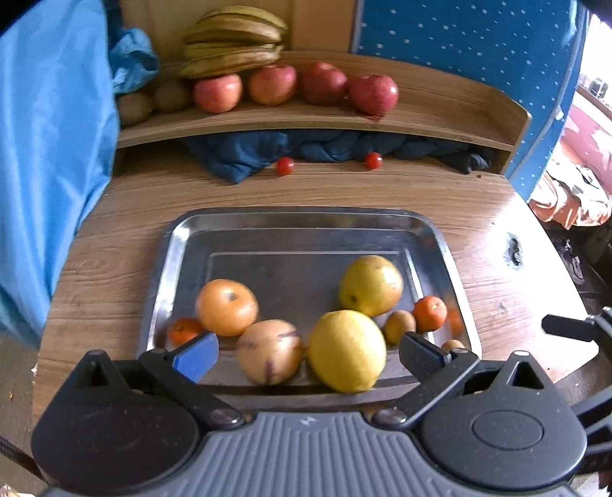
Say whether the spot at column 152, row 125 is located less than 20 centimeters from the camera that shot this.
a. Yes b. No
b
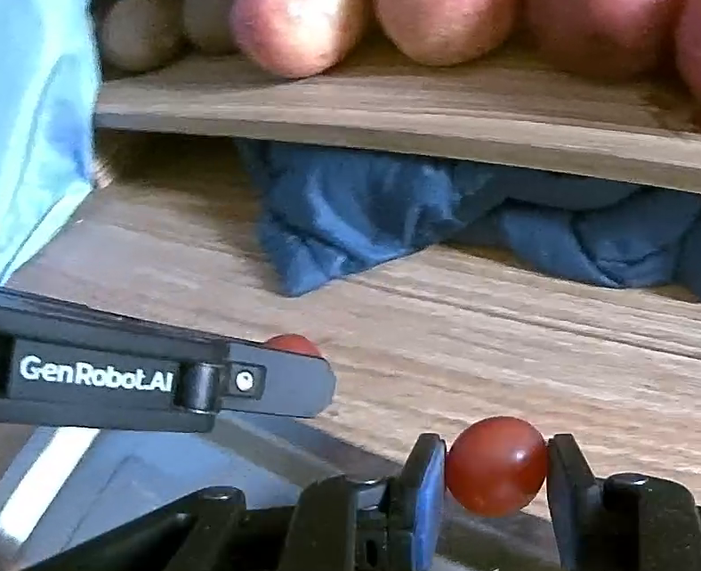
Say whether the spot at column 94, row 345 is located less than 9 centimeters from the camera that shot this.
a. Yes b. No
b
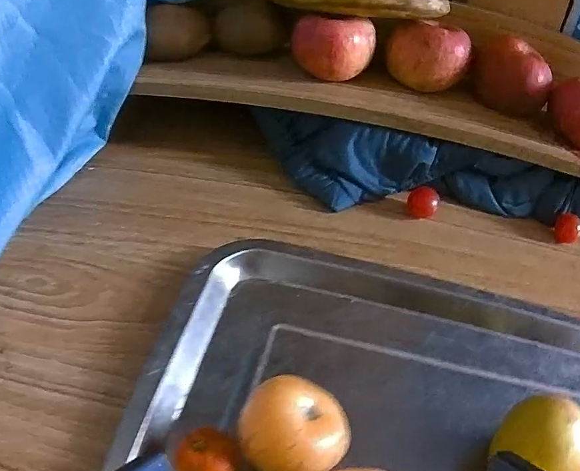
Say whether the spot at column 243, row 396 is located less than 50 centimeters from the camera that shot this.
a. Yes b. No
a
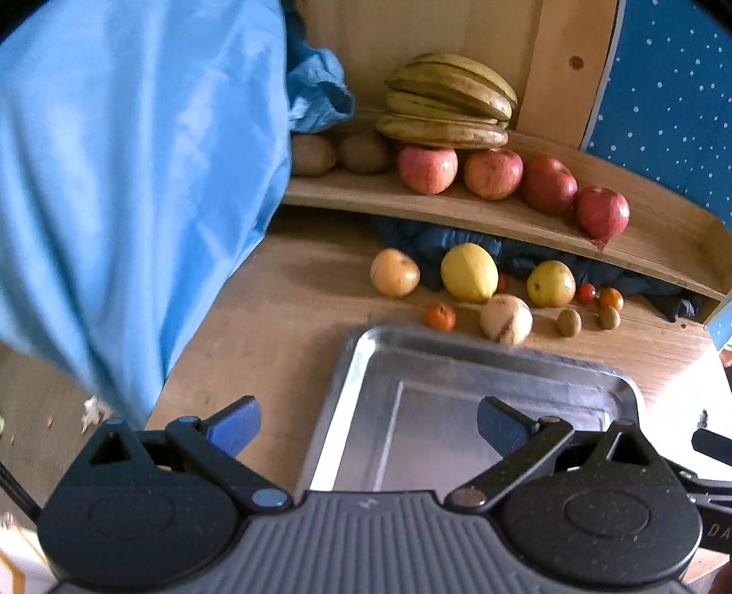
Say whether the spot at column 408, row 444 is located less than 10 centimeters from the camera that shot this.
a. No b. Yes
a
